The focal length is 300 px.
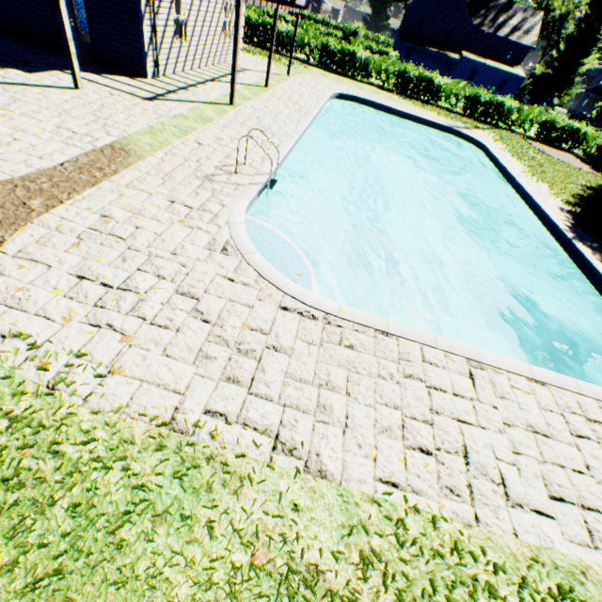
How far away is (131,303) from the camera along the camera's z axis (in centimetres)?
407

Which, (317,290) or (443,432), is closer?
(443,432)

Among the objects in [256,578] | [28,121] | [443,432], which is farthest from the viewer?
[28,121]

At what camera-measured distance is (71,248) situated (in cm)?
449

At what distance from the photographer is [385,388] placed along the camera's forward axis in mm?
4082

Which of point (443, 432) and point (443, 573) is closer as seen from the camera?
point (443, 573)

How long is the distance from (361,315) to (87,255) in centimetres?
429

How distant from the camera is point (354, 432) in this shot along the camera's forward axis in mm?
3549

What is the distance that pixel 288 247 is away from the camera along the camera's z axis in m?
6.01

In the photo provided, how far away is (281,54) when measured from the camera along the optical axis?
24.9 m

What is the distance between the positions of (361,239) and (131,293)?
8.84 meters

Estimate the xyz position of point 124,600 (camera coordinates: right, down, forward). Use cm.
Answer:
(-130, 221, 222)

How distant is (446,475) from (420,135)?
22.2m

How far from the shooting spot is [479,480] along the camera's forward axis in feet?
11.5

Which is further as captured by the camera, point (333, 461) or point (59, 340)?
point (59, 340)

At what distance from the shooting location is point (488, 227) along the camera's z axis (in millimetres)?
15055

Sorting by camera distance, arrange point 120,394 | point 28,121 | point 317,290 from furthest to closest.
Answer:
point 28,121 > point 317,290 > point 120,394

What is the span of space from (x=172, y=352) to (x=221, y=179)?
4934mm

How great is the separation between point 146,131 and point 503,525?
10.5m

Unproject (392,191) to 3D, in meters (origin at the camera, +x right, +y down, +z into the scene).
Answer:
(5.07, -6.06, 16.64)

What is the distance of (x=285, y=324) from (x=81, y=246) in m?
3.32

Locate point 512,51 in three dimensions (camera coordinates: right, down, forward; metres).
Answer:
(37.05, -43.82, 52.81)

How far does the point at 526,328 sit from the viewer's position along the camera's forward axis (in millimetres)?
9625
